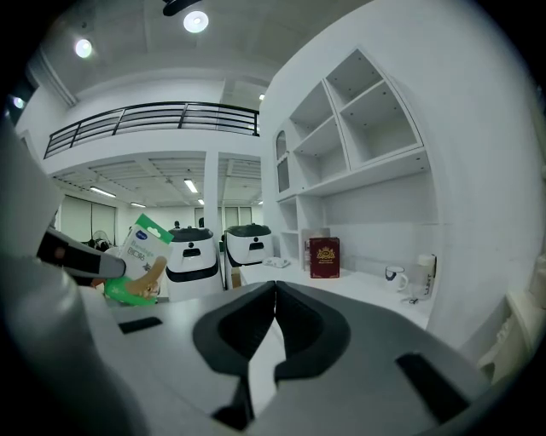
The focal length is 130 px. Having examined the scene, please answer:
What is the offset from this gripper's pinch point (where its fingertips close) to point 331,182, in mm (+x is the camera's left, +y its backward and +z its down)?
(-290, -498, -224)

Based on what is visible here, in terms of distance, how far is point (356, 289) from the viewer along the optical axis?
48.6 centimetres

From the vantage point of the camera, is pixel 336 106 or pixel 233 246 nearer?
pixel 336 106

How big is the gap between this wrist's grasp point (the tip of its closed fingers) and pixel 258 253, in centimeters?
140.6

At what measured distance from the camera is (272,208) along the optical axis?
193.5 centimetres

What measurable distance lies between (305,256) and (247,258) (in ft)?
2.562

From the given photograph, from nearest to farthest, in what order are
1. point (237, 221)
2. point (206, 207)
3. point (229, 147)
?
point (206, 207) → point (229, 147) → point (237, 221)

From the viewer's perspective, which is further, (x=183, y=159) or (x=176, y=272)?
(x=183, y=159)

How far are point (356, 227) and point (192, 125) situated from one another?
129.31 inches

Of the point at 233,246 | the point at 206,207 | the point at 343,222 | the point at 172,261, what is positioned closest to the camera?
the point at 343,222

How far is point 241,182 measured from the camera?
4.120 meters

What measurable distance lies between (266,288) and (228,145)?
8.753ft

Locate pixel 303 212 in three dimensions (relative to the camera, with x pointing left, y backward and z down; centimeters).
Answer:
(-19.5, -87.1, -2.9)

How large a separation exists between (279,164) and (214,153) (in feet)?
5.494

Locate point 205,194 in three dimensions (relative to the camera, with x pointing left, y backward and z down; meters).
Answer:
(1.171, -1.995, -0.373)

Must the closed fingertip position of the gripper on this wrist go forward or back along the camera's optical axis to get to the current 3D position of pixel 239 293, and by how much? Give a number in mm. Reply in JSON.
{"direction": "back", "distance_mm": 25}

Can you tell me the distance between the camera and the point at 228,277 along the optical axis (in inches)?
57.20

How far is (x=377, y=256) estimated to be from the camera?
0.583m

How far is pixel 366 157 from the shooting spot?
1.758ft

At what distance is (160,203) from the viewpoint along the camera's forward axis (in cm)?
456.1

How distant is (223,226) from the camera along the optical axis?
4.575m

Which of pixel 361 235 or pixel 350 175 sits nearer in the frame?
pixel 350 175

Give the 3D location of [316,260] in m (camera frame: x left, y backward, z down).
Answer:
(-0.235, -0.683, 0.244)

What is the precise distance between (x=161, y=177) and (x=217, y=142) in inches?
95.62

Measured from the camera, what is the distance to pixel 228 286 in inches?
57.15

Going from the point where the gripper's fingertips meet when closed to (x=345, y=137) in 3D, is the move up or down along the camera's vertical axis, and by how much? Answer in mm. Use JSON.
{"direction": "up", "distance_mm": 414}

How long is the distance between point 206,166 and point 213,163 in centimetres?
12.9
